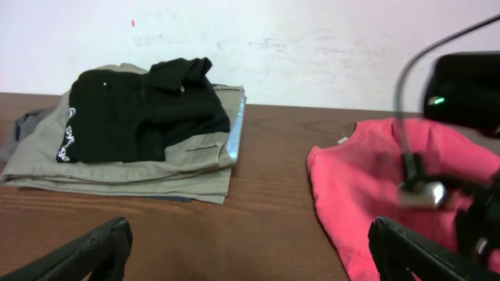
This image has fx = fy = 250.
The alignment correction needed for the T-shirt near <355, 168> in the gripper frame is 16.5 centimetres to the right and 14.4 centimetres down.
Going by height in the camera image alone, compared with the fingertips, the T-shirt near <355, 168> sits higher.
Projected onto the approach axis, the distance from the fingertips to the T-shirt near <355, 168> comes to 27.3 centimetres.
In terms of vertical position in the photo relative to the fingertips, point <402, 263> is further down.
